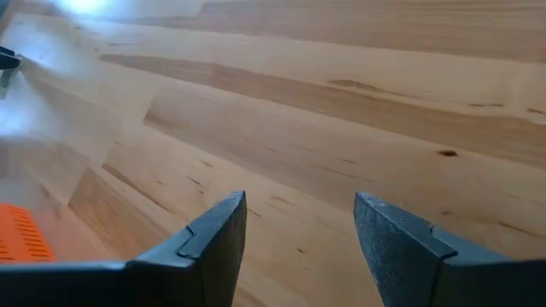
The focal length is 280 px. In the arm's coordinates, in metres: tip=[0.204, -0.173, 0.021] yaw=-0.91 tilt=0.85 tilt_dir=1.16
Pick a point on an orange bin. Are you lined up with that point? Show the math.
Orange bin: at (23, 246)
Spot straight below the gripper: (330, 213)
Offset right in the image ≈ -0.226 m
Offset up in the image ≈ -0.013 m
Image right, in the arm's axes = (cos(yaw), sin(yaw)) = (cos(-0.91), sin(-0.91)) = (0.614, -0.790)
Image up, in the arm's axes = (-sin(yaw), cos(yaw)) = (0.790, 0.614)
Move = offset right × image right + offset up × image up = -0.226 × (0.614, -0.790) + (-0.013) × (0.790, 0.614) = (-0.149, 0.171) m
Target = tip + move = (0.204, -0.173) + (-0.149, 0.171) = (0.055, -0.002) m
Distance to move = √((-0.149)² + 0.171²) = 0.227 m
Lined up (within 0.02 m)? 0.227 ≥ 0.02, so no
